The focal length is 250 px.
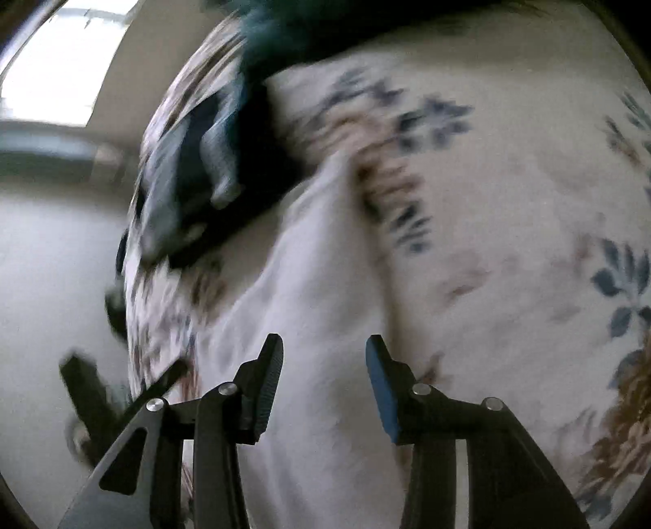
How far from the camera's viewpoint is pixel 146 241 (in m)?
0.28

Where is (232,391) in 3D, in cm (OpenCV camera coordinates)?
(-3.1, 3.8, 7.2)

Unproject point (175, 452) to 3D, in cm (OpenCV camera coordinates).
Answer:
(-4.3, 5.1, 4.8)

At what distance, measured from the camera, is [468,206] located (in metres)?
0.14

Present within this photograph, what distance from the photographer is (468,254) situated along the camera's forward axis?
0.444 feet

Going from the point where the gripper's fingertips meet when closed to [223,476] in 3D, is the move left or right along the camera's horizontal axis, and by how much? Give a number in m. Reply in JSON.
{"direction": "left", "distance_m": 0.024}

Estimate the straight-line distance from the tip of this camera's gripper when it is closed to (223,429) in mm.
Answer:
80

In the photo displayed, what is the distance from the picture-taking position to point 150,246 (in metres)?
0.27

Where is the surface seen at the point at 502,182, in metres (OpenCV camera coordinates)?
(0.113, -0.059, 0.123)

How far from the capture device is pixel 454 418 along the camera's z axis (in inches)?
2.27

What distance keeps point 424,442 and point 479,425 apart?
1.9 centimetres

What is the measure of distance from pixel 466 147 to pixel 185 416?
8.24 inches

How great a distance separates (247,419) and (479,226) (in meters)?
0.16

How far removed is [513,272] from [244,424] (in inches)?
6.03

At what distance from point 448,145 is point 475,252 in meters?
0.08

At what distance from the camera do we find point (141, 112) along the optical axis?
1.03m

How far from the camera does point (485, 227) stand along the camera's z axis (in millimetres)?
130

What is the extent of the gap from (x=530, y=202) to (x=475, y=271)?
0.06 meters

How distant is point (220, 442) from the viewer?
1.92 inches

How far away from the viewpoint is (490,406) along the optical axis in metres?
0.06

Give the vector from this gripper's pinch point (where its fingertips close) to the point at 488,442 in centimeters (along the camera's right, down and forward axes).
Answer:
(4.4, 1.0, -8.3)
